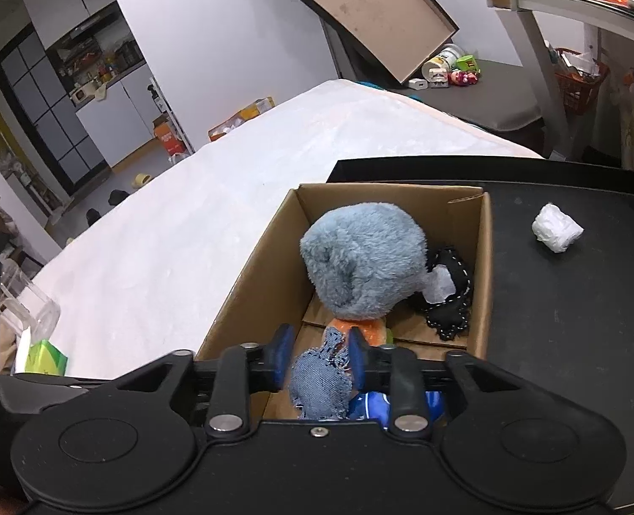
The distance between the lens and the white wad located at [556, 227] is 0.219 m.
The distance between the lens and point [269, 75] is 1.361 m.
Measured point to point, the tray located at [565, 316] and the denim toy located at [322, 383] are 0.203 m apart.
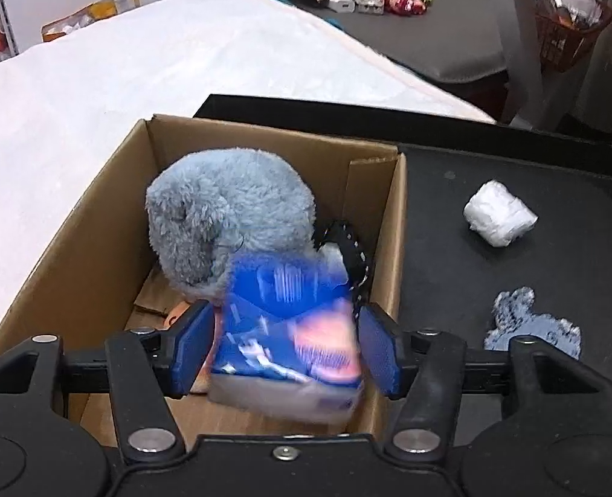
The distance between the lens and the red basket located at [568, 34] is 0.469 m.
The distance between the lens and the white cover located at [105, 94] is 0.448 m.
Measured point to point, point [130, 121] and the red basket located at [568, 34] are 0.546 m apart.
